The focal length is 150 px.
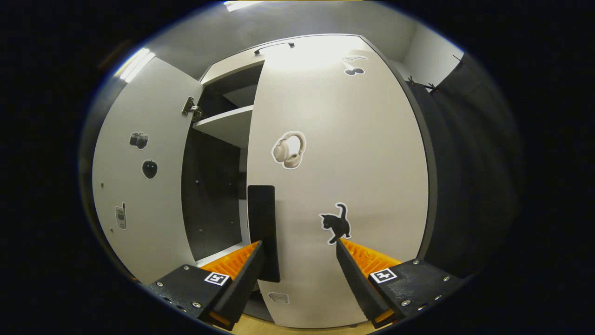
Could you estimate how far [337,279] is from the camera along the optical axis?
0.481ft

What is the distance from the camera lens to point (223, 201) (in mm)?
456

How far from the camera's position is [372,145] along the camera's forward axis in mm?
167

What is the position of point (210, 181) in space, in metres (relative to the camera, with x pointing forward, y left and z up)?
(0.401, 0.272, -0.036)

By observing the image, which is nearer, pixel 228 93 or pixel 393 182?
pixel 393 182

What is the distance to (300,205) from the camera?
0.174 m

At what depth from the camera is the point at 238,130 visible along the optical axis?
0.384 meters

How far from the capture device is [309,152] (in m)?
0.182

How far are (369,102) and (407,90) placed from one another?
3.88 inches

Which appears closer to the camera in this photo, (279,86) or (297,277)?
(297,277)

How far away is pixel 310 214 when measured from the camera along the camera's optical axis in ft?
0.558

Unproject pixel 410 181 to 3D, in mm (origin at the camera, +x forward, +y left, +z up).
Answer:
(149, -142, -15)

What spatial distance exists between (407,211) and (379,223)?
4.3 cm

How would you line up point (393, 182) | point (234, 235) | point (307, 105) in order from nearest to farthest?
point (393, 182)
point (307, 105)
point (234, 235)

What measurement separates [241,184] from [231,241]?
25.9 centimetres

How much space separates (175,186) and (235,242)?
362 millimetres

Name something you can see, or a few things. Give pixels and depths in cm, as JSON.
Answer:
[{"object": "black vertical handle", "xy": [263, 223], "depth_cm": 15.1}]

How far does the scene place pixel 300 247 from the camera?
6.51 inches
